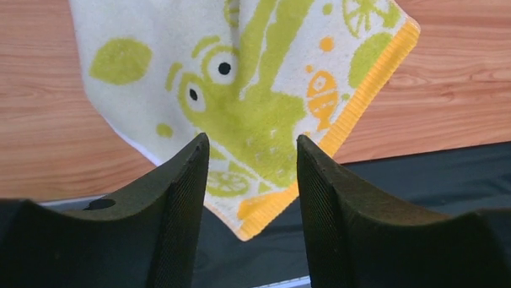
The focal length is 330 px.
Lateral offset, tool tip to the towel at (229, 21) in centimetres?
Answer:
Just about 1.8 cm to the left.
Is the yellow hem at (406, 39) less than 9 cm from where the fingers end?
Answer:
No.
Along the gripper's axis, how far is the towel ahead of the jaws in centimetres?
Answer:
Still 11.5 cm.
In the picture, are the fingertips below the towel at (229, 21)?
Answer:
Yes.
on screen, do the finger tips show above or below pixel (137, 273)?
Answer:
In the photo, the finger tips are above pixel (137, 273).
